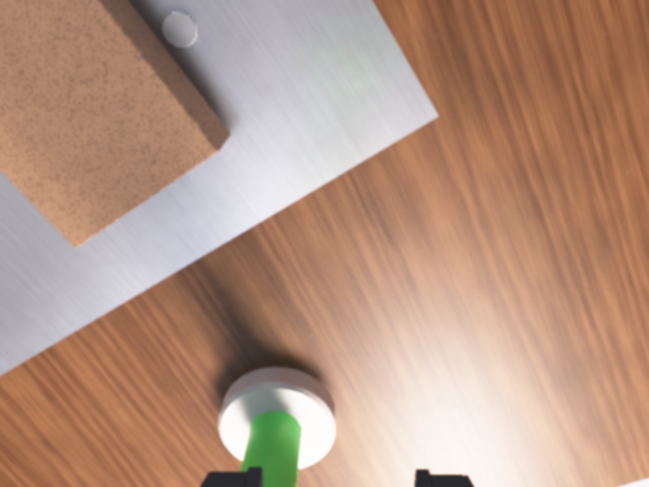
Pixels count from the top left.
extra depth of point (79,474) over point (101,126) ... 18.0 centimeters
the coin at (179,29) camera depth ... 33.5 centimeters
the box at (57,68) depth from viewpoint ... 31.5 centimeters
